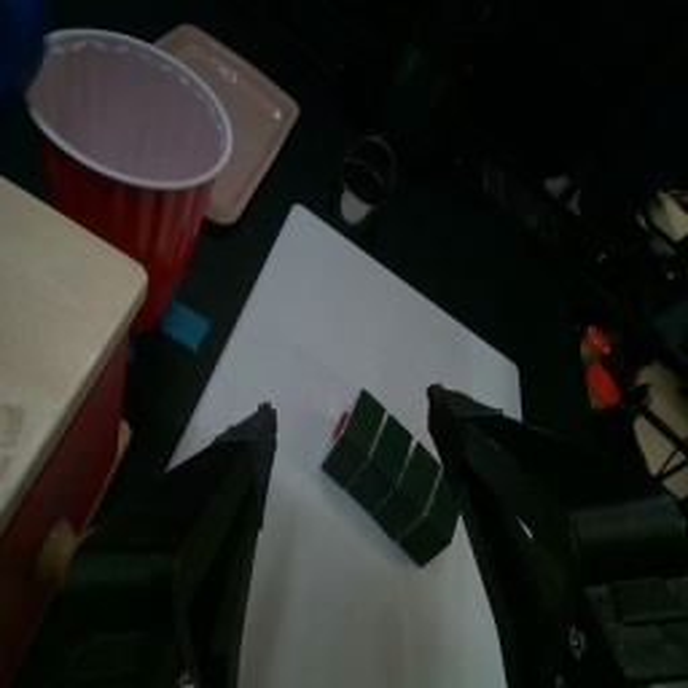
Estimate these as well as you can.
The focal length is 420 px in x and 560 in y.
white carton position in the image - white carton not visible
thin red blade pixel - no thin red blade visible
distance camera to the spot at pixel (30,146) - 11.7 inches
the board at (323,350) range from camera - 13.2 inches
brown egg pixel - not visible
